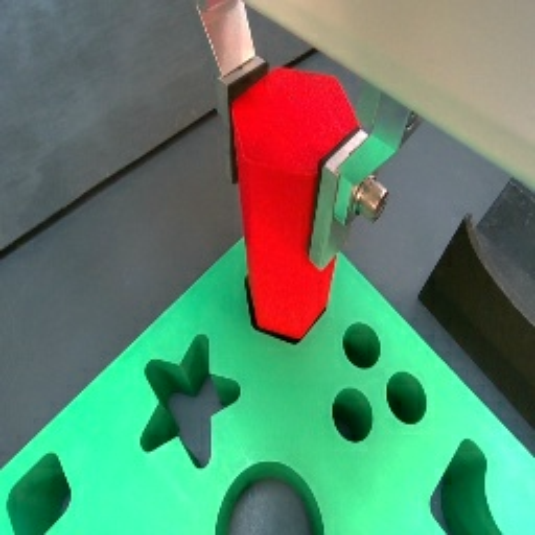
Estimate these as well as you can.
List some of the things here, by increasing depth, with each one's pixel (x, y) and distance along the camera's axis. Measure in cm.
1. green shape sorting board: [362, 419], 19.2 cm
2. black curved block: [481, 289], 20.7 cm

